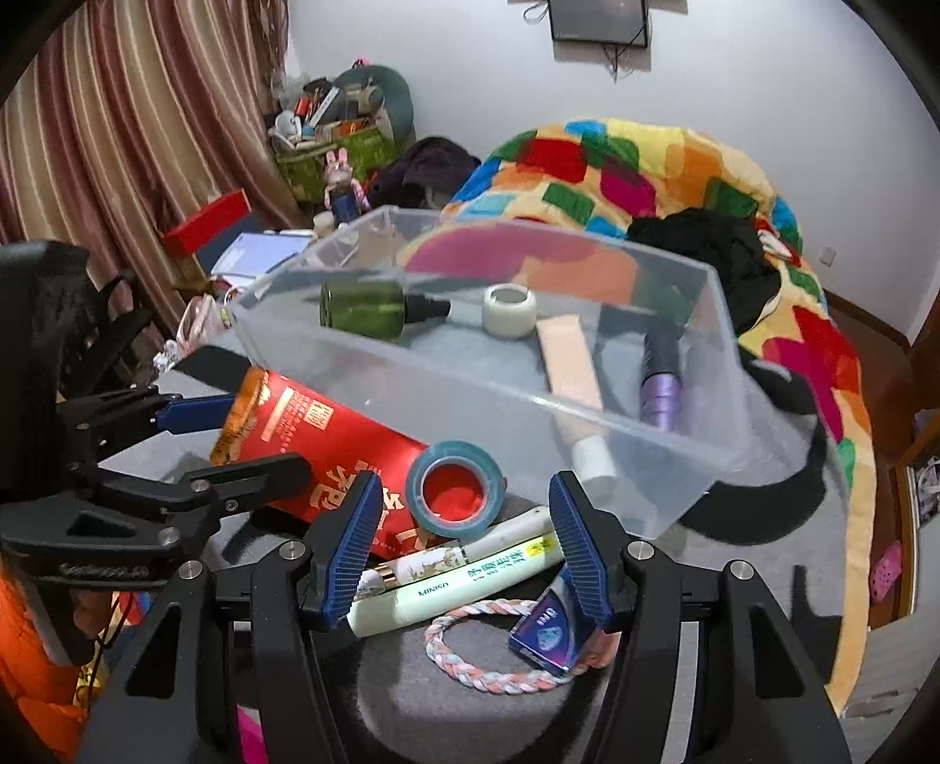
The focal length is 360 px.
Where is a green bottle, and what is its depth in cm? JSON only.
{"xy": [371, 309], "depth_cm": 22.3}
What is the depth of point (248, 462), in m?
0.117
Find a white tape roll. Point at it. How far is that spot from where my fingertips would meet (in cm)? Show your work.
Where the fingertips would meet: at (464, 490), depth: about 12.9 cm
White tape roll: at (509, 310), depth: about 23.9 cm
Forward = object depth - fingertip depth = 23.9 - 12.9 = 11.0 cm
Right of the fingertips: about 3.1 cm
Down from the fingertips: about -9.0 cm
Total distance = sqrt(forward^2 + right^2 + down^2) = sqrt(11.0^2 + 3.1^2 + (-9.0)^2) = 14.5 cm
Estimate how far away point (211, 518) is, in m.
0.094
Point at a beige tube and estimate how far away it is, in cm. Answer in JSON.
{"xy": [568, 365], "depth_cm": 21.4}
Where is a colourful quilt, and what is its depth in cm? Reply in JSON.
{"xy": [647, 171], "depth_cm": 62.4}
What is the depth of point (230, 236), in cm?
89.0
